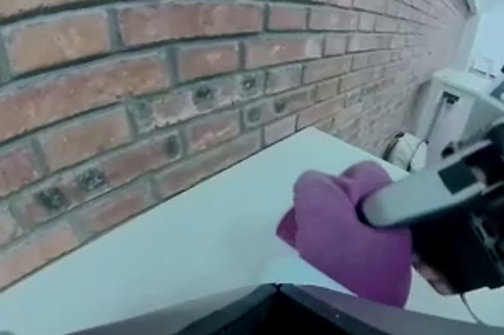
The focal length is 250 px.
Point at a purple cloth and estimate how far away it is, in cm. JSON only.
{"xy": [366, 260], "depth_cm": 14.4}
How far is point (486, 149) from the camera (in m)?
0.142
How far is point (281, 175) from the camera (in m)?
0.479
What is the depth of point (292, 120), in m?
0.586
